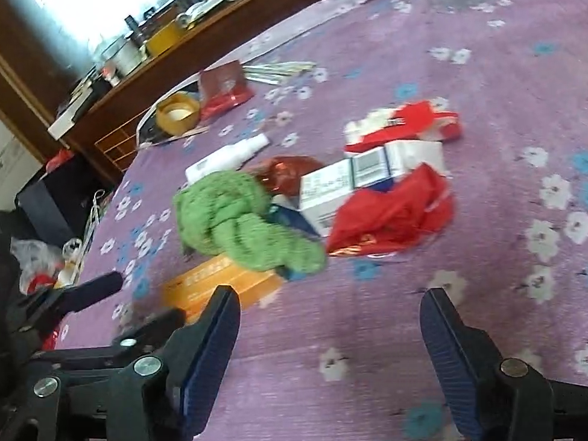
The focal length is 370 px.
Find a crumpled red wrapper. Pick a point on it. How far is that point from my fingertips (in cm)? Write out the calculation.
Where the fingertips would meet: pixel (331, 299), depth ≈ 12.9 cm
Crumpled red wrapper: pixel (396, 218), depth ≈ 20.7 cm
Forward = object depth - fingertip depth = 20.7 - 12.9 = 7.8 cm
Right of the fingertips ≈ 3.7 cm
Down from the fingertips ≈ -2.5 cm
Straight-line distance = √(forward² + right² + down²) = √(7.8² + 3.7² + (-2.5)²) = 9.0 cm
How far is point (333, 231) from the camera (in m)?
0.204
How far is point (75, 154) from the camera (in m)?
1.161
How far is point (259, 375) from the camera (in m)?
0.219
